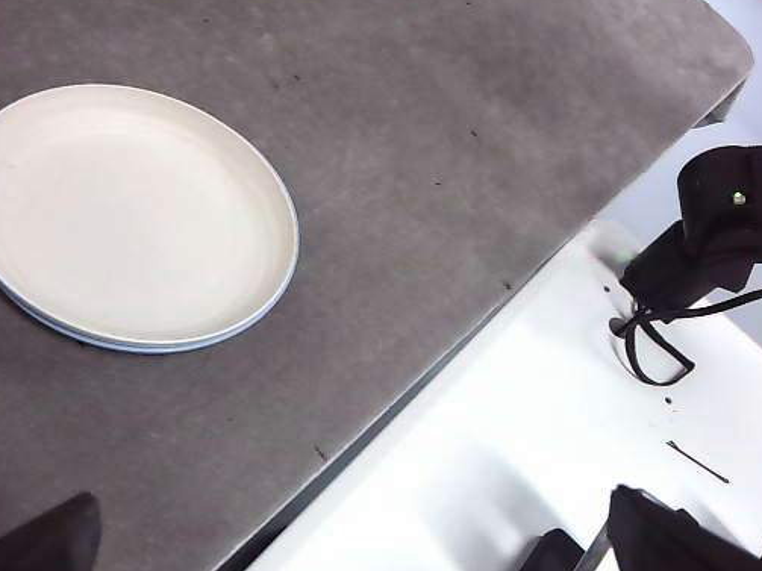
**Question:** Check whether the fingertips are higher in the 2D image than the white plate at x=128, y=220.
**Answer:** No.

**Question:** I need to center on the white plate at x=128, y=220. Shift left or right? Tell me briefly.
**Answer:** The answer is left.

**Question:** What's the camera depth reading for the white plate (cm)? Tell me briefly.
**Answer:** I'd say 45.9 centimetres.

